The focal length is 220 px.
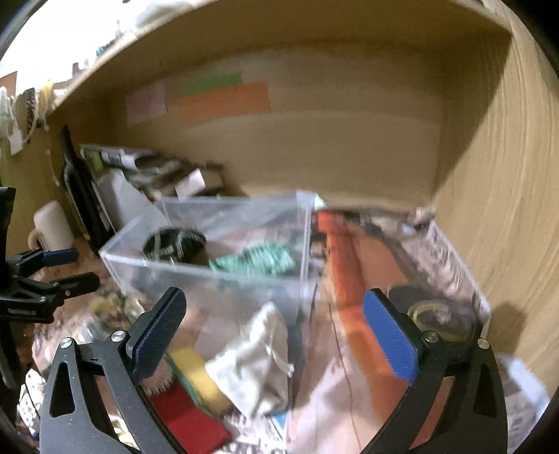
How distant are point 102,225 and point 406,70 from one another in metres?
0.626

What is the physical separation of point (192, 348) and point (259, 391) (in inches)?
3.21

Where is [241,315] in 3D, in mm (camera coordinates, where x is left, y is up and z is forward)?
(36, -92, 223)

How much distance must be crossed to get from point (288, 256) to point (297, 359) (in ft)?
0.409

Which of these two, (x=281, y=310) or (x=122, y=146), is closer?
(x=281, y=310)

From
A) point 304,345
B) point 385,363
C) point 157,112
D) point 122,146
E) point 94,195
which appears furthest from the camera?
point 122,146

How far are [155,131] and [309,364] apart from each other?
21.13 inches

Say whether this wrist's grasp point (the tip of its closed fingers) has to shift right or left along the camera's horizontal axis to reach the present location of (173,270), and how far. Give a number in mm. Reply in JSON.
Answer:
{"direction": "left", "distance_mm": 102}

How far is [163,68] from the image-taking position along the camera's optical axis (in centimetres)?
31.1

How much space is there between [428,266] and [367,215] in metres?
0.165

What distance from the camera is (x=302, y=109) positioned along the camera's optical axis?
0.328 meters

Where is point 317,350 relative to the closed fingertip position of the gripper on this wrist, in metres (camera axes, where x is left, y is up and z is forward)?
(-0.040, -0.079, 0.056)

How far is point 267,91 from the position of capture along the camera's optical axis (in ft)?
1.062

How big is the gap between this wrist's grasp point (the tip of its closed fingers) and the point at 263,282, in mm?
54

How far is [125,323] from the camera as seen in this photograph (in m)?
0.170

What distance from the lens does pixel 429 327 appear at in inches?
7.24

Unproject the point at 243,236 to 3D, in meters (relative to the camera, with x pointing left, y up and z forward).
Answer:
(0.053, -0.008, 0.366)

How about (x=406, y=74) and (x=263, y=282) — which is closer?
(x=263, y=282)

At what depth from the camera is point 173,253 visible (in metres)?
0.274

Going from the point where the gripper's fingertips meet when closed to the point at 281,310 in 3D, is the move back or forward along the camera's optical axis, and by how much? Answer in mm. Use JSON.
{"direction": "forward", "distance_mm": 75}

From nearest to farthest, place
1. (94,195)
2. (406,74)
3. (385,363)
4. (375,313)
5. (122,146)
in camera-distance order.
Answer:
(375,313), (385,363), (406,74), (94,195), (122,146)

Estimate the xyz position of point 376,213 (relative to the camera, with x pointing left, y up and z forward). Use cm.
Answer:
(-19.9, 3.5, 38.9)

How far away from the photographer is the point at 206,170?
396 millimetres

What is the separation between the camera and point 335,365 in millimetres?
164

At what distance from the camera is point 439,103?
0.782 feet

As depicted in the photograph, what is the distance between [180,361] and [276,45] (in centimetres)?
45.5

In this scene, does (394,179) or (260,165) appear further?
(260,165)
